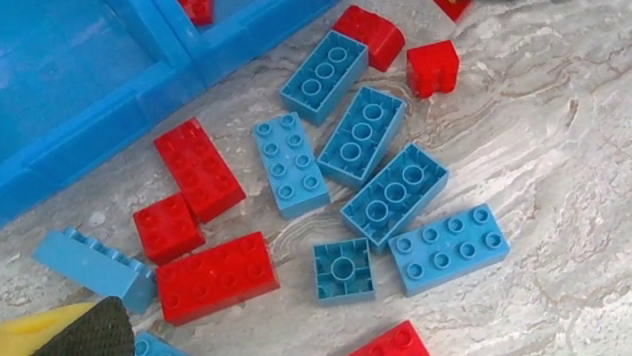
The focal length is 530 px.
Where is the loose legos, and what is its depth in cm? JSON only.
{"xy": [366, 163], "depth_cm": 33.1}
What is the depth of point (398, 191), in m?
0.317
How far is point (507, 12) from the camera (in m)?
0.410
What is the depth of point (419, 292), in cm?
30.3
